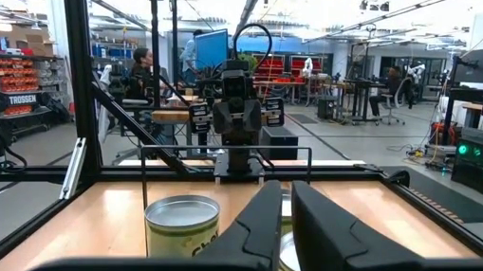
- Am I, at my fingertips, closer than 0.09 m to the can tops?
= No.
